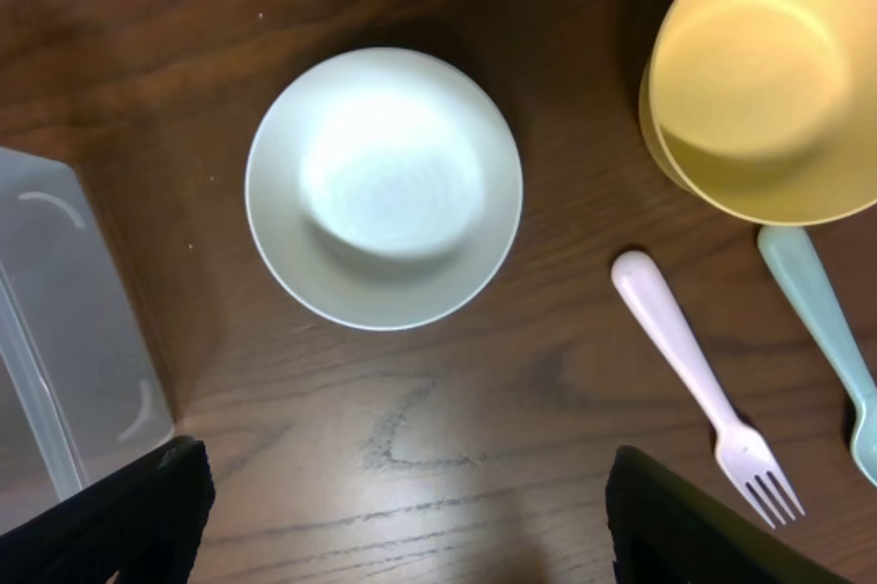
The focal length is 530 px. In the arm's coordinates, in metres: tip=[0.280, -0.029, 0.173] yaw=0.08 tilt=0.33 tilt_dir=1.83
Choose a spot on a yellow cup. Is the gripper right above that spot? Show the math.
Yellow cup: at (784, 103)
Spot straight below the gripper: (424, 321)
Error right in the picture ≈ 0.171 m
Error up in the picture ≈ 0.110 m
Picture right, in the arm's axes = (cos(yaw), sin(yaw)) = (cos(0.08), sin(0.08)) = (0.997, 0.080)
Picture up, in the arm's axes = (-sin(yaw), cos(yaw)) = (-0.080, 0.997)
Move = error right × picture right + error up × picture up = 0.171 × (0.997, 0.080) + 0.110 × (-0.080, 0.997) = (0.162, 0.123) m
Target = tip + move = (0.280, -0.029) + (0.162, 0.123) = (0.442, 0.094) m
Length of the move = √(0.162² + 0.123²) = 0.203 m
Lined up (within 0.02 m)? 0.203 ≥ 0.02, so no
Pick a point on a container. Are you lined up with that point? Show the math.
Container: at (26, 407)
Spot straight below the gripper: (424, 321)
Error right in the picture ≈ -0.146 m
Error up in the picture ≈ -0.019 m
Picture right, in the arm's axes = (cos(yaw), sin(yaw)) = (cos(0.08), sin(0.08)) = (0.997, 0.080)
Picture up, in the arm's axes = (-sin(yaw), cos(yaw)) = (-0.080, 0.997)
Move = error right × picture right + error up × picture up = -0.146 × (0.997, 0.080) + (-0.019) × (-0.080, 0.997) = (-0.144, -0.031) m
Target = tip + move = (0.280, -0.029) + (-0.144, -0.031) = (0.136, -0.060) m
Length of the move = √((-0.144)² + (-0.031)²) = 0.147 m
Lined up (within 0.02 m)? 0.147 ≥ 0.02, so no
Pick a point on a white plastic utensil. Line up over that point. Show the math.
White plastic utensil: at (749, 464)
Spot straight below the gripper: (424, 321)
Error right in the picture ≈ 0.171 m
Error up in the picture ≈ -0.072 m
Picture right, in the arm's axes = (cos(yaw), sin(yaw)) = (cos(0.08), sin(0.08)) = (0.997, 0.080)
Picture up, in the arm's axes = (-sin(yaw), cos(yaw)) = (-0.080, 0.997)
Move = error right × picture right + error up × picture up = 0.171 × (0.997, 0.080) + (-0.072) × (-0.080, 0.997) = (0.176, -0.058) m
Target = tip + move = (0.280, -0.029) + (0.176, -0.058) = (0.456, -0.087) m
Length of the move = √(0.176² + (-0.058)²) = 0.185 m
Lined up before the move (within 0.02 m)? 0.185 ≥ 0.02, so no
